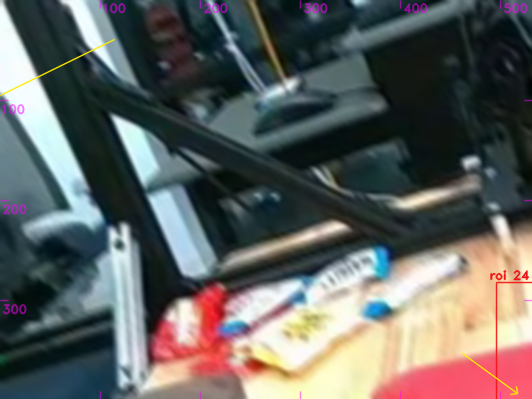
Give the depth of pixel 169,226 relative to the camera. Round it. 38 inches
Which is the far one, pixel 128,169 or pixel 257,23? pixel 257,23
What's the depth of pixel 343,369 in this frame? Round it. 24 inches
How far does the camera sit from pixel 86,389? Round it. 35 inches
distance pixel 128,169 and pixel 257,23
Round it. 114 inches
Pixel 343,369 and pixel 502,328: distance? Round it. 4 inches
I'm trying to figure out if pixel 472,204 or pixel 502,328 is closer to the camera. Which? pixel 502,328
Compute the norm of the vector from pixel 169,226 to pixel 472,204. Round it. 13 inches
